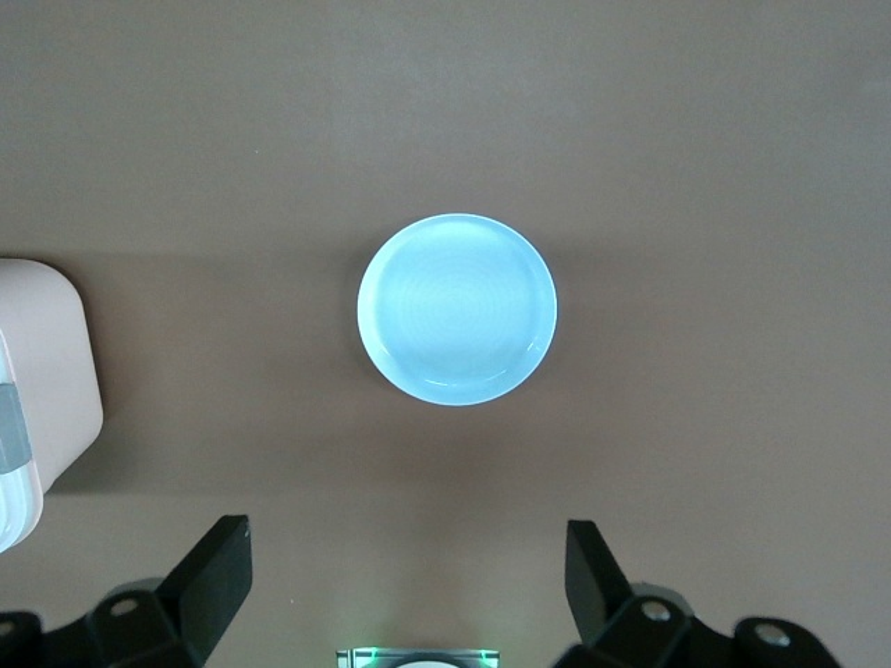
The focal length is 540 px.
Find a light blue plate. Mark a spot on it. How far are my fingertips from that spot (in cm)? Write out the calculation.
Where the fingertips would meet: at (413, 532), depth ≈ 16.4 cm
Light blue plate: at (455, 292), depth ≈ 50.9 cm
Forward = object depth − fingertip depth = 50.9 − 16.4 = 34.5 cm
Right of the fingertips ≈ 1.7 cm
Down from the fingertips ≈ -10.0 cm
Straight-line distance = √(forward² + right² + down²) = √(34.5² + 1.7² + (-10.0)²) = 36.0 cm
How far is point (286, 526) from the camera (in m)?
0.592
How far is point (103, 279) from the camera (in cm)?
50.2
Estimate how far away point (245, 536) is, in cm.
14.9
